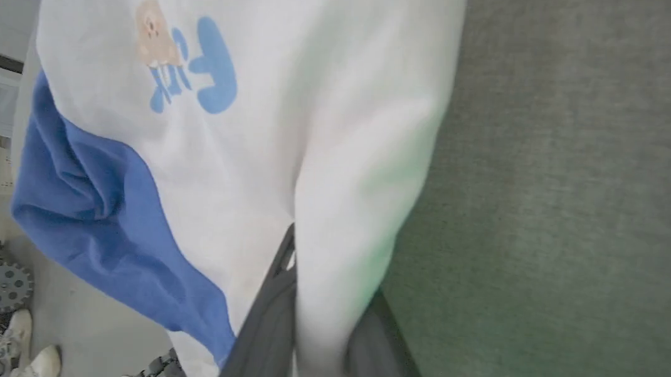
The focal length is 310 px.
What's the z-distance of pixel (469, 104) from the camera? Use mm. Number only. 103
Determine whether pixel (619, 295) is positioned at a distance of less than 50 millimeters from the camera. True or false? False.
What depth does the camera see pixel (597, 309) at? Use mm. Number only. 78
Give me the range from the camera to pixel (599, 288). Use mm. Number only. 78
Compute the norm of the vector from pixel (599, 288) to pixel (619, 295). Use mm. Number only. 5
